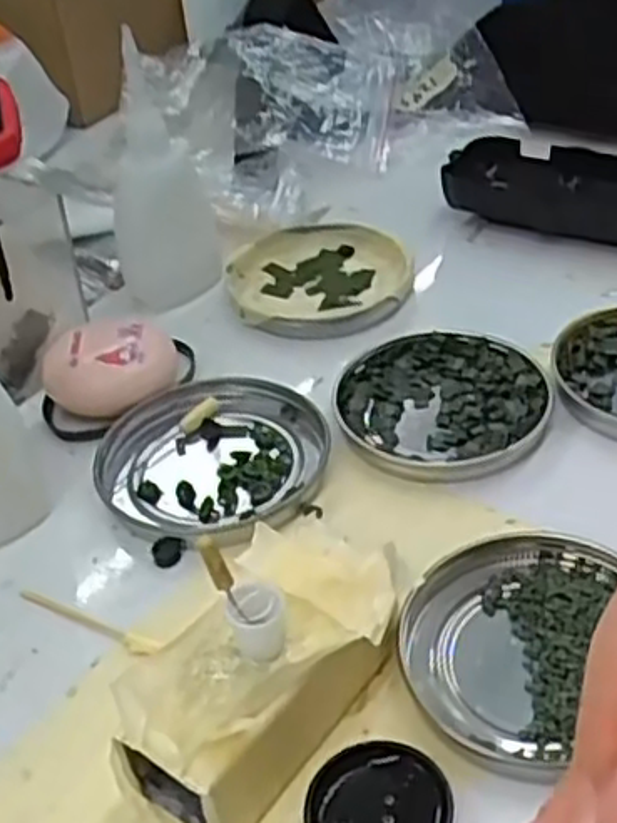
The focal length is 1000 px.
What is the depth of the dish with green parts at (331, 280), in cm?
44.2
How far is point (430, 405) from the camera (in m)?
0.369
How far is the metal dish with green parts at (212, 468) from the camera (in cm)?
35.4
